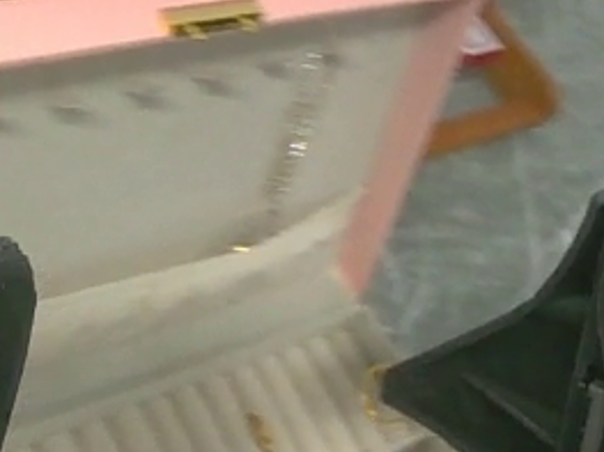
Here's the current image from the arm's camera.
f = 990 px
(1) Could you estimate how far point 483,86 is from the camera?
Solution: around 27.8 inches
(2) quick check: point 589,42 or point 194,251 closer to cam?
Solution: point 194,251
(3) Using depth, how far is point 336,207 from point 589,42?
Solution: around 17.9 inches
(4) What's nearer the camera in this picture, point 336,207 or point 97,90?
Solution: point 97,90
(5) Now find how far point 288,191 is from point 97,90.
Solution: around 4.6 inches
